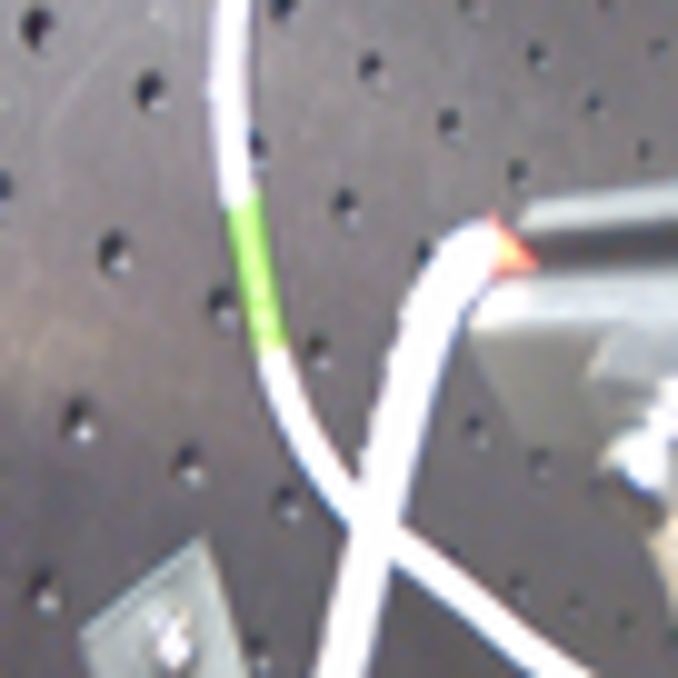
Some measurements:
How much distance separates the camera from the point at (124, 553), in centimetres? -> 19.0 centimetres.
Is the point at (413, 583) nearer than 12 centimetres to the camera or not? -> No.
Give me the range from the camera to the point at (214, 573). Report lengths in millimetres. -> 199 millimetres.
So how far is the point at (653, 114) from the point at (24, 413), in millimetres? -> 190 millimetres.
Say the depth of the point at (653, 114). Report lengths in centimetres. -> 28.7 centimetres.
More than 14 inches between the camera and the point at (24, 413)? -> No.
